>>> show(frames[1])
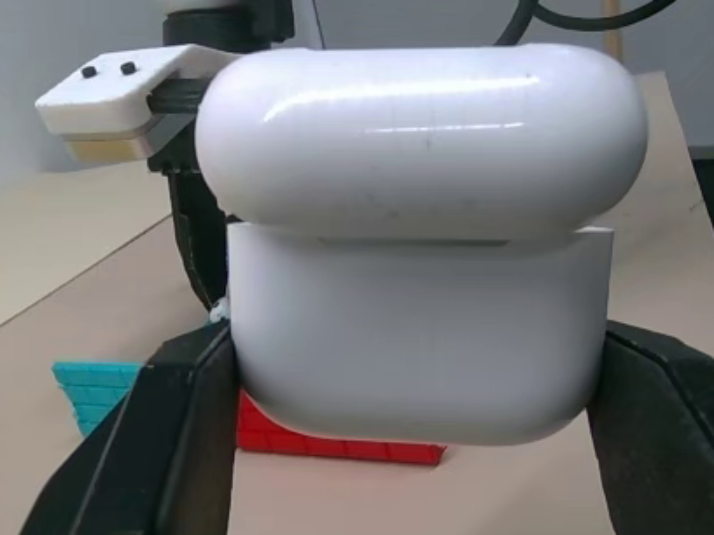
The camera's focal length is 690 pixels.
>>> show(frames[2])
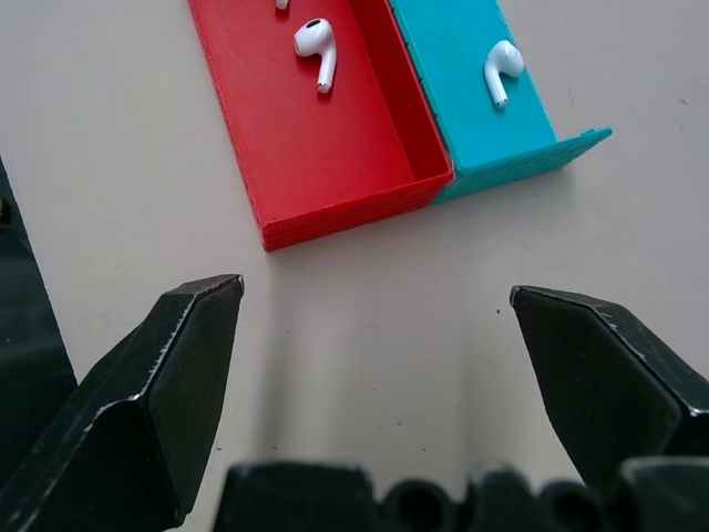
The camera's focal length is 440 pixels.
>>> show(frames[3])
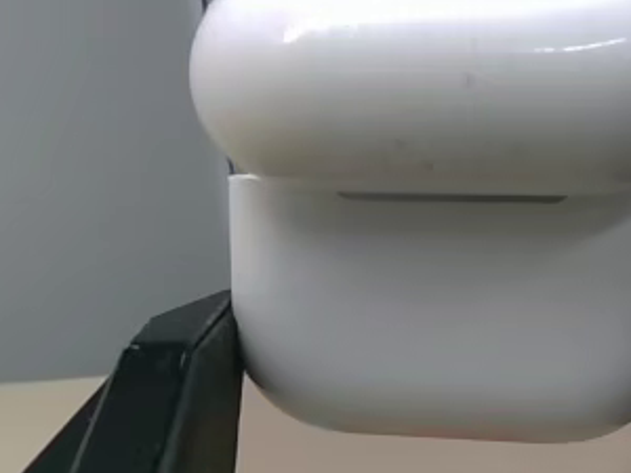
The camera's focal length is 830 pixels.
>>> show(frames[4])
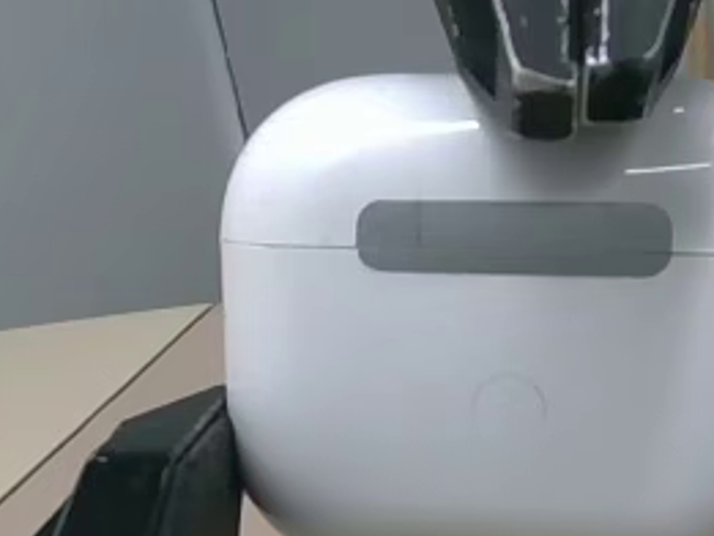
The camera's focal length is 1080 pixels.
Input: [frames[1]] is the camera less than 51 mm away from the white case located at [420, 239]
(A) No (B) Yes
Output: A
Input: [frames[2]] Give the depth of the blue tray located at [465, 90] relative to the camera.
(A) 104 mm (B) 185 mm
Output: B
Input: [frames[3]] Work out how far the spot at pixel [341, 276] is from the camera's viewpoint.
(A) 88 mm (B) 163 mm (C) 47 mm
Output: A
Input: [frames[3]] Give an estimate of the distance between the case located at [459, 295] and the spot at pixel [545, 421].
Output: 17 mm
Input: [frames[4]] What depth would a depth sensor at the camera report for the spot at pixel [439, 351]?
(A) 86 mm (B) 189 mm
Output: A
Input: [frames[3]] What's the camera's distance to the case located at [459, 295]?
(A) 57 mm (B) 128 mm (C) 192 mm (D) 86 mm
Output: D
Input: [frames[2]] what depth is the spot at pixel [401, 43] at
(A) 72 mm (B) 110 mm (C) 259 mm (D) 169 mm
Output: D
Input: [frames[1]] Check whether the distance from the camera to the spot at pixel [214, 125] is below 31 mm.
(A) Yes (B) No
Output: B
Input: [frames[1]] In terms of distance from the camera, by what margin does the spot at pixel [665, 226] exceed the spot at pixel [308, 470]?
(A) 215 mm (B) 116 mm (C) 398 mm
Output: B
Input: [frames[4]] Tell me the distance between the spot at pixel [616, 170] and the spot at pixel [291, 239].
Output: 26 mm
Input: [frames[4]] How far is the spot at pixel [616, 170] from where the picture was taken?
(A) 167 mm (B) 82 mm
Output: B
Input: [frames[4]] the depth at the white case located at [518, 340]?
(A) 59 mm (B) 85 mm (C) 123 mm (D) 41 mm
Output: B
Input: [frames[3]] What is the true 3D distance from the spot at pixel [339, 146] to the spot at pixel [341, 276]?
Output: 17 mm
